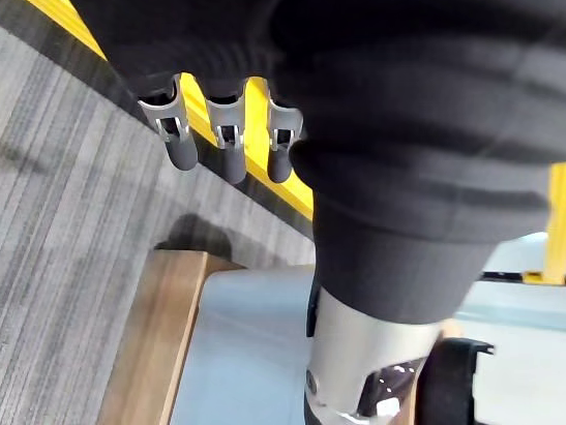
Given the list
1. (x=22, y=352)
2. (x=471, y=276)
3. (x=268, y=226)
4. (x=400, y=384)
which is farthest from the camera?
(x=268, y=226)

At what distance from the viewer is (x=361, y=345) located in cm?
7.9

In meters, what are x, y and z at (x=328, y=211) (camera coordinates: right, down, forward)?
(0.010, 0.000, 0.067)

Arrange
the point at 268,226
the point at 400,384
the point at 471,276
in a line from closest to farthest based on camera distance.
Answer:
1. the point at 471,276
2. the point at 400,384
3. the point at 268,226

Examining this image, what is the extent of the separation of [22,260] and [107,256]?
124 millimetres

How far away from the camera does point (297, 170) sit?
2.72 inches

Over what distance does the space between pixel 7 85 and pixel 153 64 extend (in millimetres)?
605

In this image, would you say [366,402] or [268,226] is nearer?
[366,402]

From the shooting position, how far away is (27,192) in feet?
1.72

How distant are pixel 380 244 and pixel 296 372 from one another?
1.173ft

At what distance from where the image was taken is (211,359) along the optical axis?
0.49 meters

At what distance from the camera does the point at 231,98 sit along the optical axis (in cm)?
14.9

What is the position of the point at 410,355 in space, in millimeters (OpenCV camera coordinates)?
(33, 37, 79)

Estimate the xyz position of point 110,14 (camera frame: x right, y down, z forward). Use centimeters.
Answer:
(-3.5, -4.0, 6.6)

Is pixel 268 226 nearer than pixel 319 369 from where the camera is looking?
No

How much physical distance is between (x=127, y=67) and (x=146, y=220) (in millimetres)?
636

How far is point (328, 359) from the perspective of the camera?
91 mm

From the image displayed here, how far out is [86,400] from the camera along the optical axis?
0.56 meters

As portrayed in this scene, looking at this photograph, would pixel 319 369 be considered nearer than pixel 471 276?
No

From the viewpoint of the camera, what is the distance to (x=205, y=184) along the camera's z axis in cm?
79.4

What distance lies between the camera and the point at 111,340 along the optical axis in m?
0.60

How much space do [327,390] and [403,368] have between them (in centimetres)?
3.1

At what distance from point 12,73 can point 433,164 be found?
0.68m
